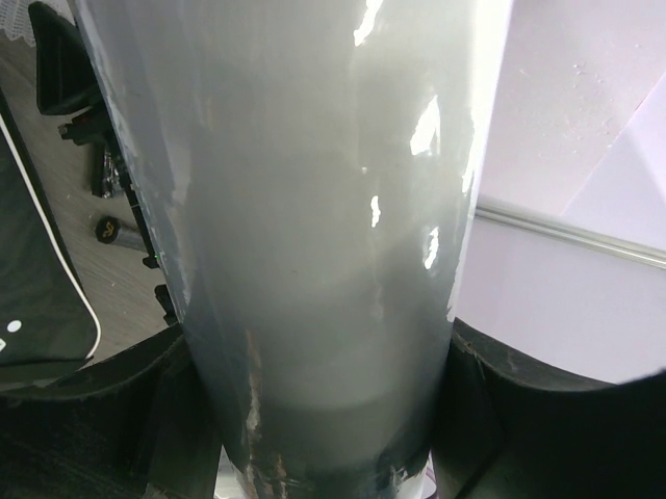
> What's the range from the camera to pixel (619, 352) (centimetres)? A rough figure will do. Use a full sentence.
Pixel (619, 352) lies at roughly 88 centimeters from the camera.
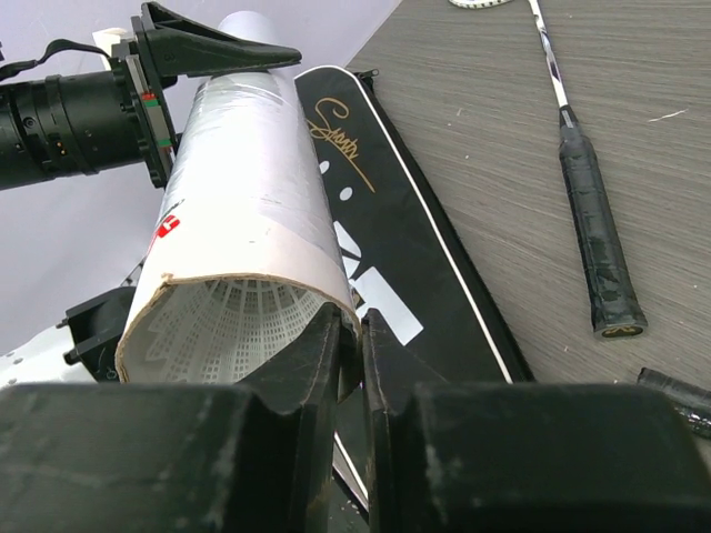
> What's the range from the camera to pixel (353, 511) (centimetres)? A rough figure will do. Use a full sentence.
Pixel (353, 511) lies at roughly 31 centimeters from the camera.
